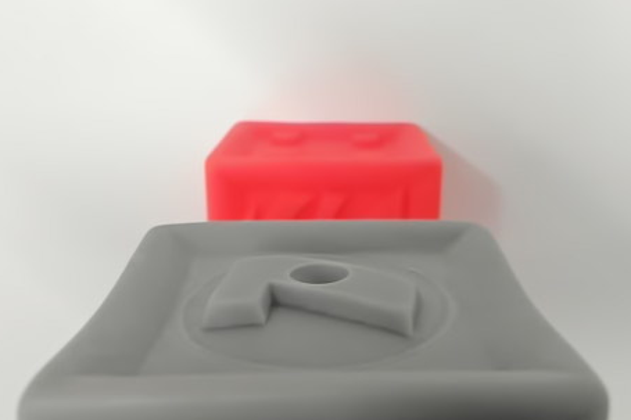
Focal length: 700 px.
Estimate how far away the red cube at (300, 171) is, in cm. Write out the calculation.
Actual size ≈ 5.3 cm
Edges: (205, 171), (440, 171)
Size in pixels = 440 - 205 = 235 px
Depth = focal length * actual size / size in pixels = 700 * 5.3 / 235 = 15.8 cm
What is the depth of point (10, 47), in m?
0.202
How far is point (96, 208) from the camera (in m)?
0.215
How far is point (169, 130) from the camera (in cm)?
20.8
